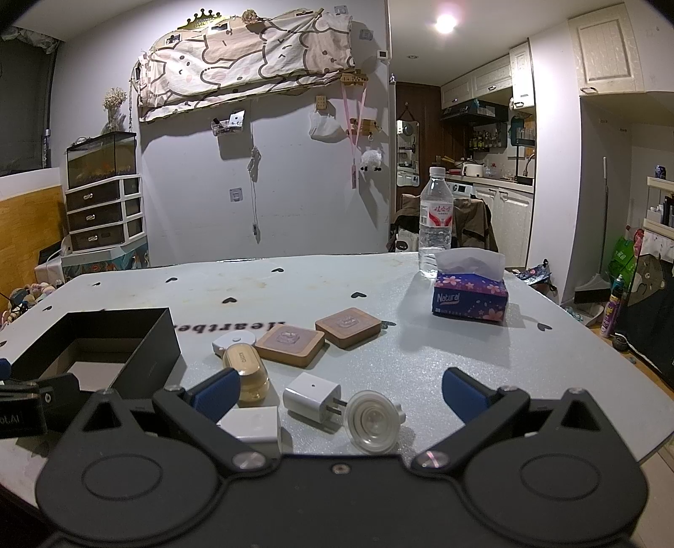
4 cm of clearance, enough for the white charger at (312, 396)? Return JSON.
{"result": false}
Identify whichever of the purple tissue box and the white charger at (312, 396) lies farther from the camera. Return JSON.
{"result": "purple tissue box"}
